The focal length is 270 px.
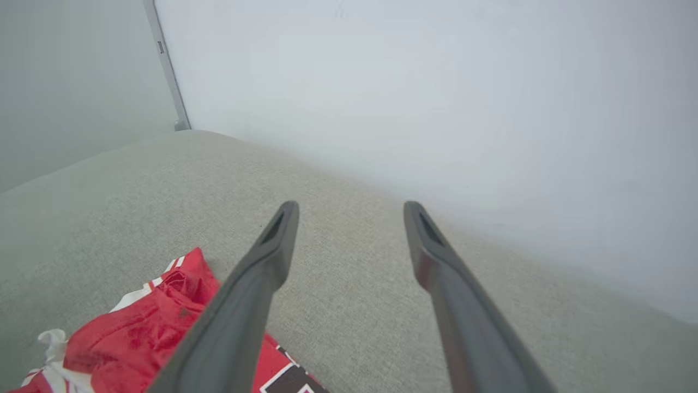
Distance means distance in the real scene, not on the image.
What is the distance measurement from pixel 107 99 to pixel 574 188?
4.099ft

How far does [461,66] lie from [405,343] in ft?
1.40

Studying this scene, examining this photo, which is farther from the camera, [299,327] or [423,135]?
[423,135]

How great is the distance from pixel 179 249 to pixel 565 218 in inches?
23.73

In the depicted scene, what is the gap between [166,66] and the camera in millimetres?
922

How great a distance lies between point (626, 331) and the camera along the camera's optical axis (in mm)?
260

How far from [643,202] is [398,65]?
451mm

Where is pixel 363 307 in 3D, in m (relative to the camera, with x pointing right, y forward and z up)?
(0.017, 0.264, -0.114)

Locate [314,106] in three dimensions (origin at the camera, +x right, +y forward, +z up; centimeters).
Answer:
(-8.0, 65.1, 21.4)

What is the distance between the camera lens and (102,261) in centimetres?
30.0

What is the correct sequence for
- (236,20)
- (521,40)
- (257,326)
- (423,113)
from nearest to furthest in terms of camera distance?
(257,326) → (521,40) → (423,113) → (236,20)

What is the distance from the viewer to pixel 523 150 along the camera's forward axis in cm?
44.5

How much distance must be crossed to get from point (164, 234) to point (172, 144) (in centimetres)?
32.9

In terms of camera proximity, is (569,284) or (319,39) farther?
(319,39)

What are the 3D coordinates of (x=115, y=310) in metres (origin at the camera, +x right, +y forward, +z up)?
(-0.204, 0.225, -0.103)

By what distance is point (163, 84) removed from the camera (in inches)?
37.14

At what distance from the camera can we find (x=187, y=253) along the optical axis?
31.2cm

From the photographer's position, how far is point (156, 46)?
2.872ft

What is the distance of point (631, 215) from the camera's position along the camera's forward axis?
0.40 metres

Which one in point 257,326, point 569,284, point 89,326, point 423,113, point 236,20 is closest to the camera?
point 257,326

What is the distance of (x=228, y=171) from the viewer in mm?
480

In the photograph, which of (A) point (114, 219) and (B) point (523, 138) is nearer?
(A) point (114, 219)

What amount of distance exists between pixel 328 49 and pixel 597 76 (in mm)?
465
